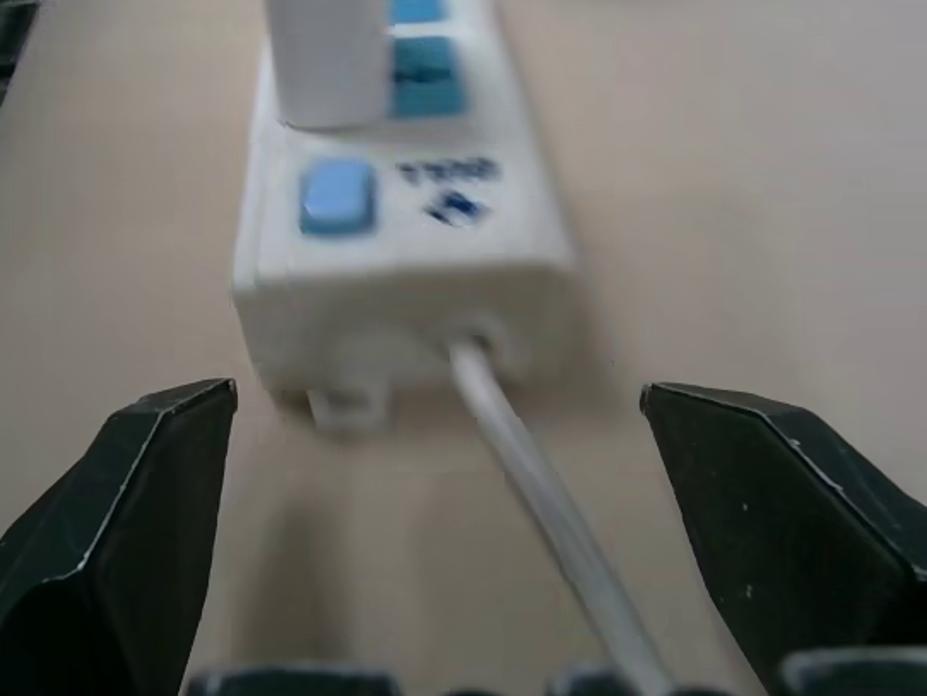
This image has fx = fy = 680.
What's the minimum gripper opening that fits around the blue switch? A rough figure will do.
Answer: 13 mm
